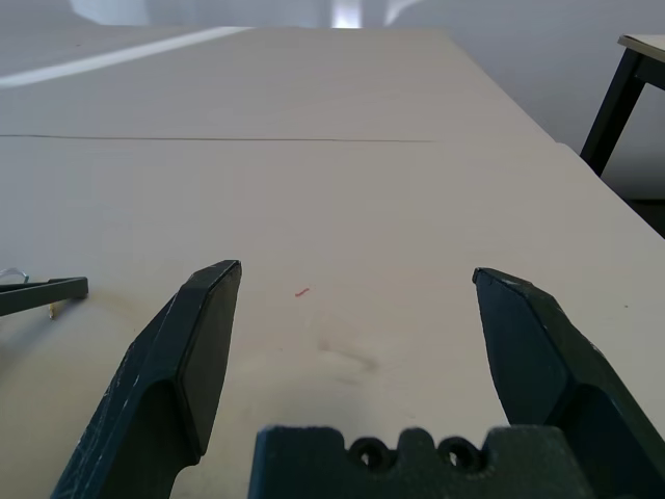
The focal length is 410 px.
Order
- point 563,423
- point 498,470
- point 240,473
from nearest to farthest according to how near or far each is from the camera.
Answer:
point 498,470
point 563,423
point 240,473

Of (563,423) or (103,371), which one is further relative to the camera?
(103,371)

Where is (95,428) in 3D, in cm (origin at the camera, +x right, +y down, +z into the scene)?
(-3.7, 2.8, 6.4)

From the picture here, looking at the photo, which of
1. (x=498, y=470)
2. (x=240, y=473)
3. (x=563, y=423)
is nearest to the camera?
(x=498, y=470)

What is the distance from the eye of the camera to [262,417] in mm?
169

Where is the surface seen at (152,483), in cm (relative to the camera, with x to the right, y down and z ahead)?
(-3.0, 4.0, 7.0)

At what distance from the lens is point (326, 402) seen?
0.172 metres

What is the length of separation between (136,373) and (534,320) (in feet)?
0.268

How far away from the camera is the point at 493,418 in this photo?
6.34 inches

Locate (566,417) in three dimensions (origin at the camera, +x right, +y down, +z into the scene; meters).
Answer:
(0.047, 0.033, 0.078)

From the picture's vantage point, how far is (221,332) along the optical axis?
0.100 meters

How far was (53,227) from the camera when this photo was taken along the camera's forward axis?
0.272 metres

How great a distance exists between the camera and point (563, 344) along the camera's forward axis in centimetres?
8.1

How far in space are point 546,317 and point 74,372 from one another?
0.632ft

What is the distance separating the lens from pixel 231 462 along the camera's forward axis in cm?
15.7

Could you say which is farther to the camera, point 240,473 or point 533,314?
point 240,473

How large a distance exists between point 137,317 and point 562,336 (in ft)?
0.629

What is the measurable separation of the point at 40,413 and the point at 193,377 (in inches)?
5.46

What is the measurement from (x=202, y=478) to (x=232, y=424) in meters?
0.022

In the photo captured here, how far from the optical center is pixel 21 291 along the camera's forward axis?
17.2 cm

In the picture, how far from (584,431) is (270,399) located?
0.415 feet

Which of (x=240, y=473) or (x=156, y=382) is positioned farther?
(x=240, y=473)

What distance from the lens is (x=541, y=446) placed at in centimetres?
6.1
